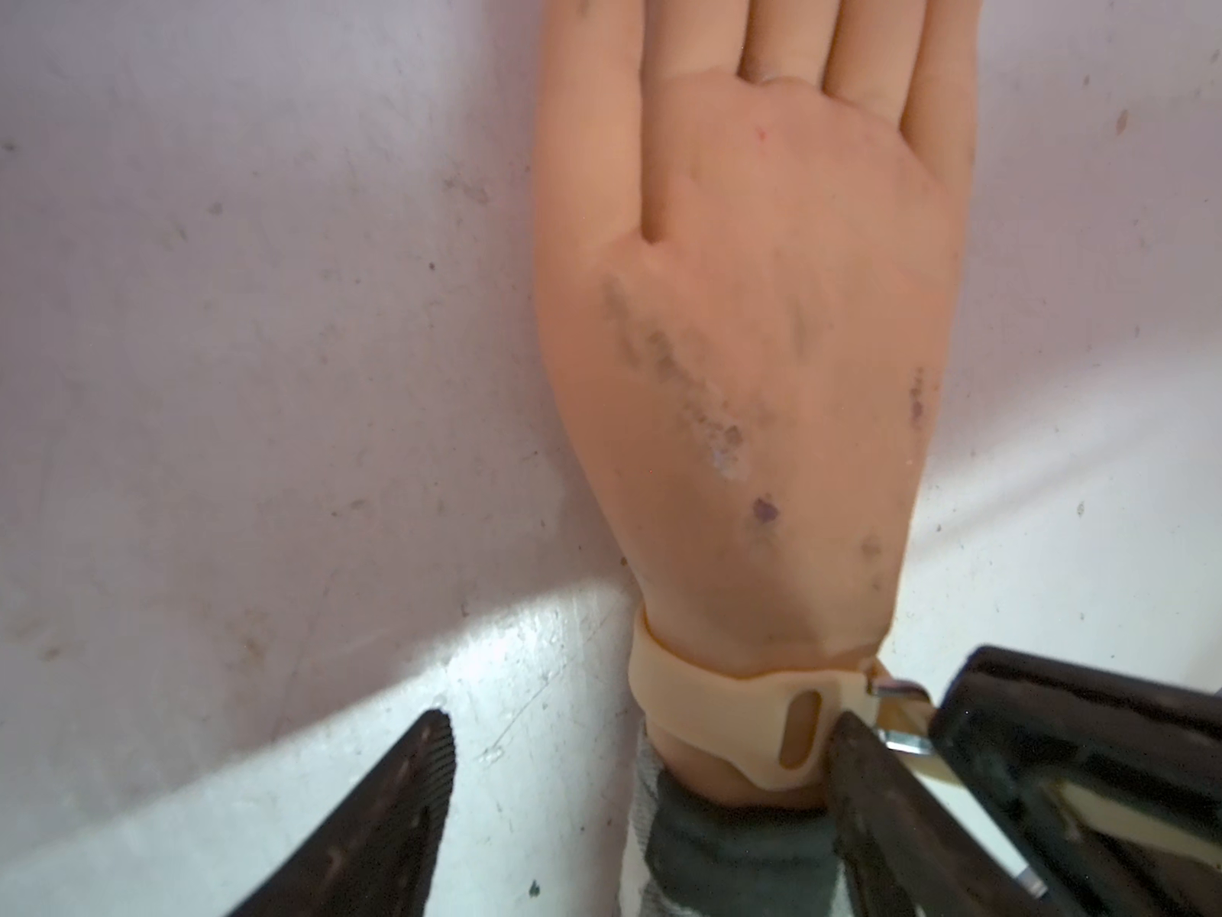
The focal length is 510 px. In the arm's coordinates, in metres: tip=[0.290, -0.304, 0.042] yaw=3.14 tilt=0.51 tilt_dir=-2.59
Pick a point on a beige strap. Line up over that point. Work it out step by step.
Beige strap: pixel (722, 714)
Spot straight below the gripper: (570, 649)
Offset right in the image: about 0.018 m
Offset up in the image: about 0.003 m
Image right, in the arm's axes = (cos(yaw), sin(yaw)) = (cos(3.14), sin(3.14)) = (-1.000, 0.002)
Image up, in the arm's axes = (-sin(yaw), cos(yaw)) = (-0.002, -1.000)
Move = offset right * image right + offset up * image up = 0.018 * (-1.000, 0.002) + 0.003 * (-0.002, -1.000) = (-0.018, -0.003) m
Target = tip + move = (0.290, -0.304) + (-0.018, -0.003) = (0.272, -0.307) m
Distance to move = sqrt((-0.018)^2 + (-0.003)^2) = 0.018 m
Lined up before moving (within 0.02 m)? 0.018 < 0.02, so yes
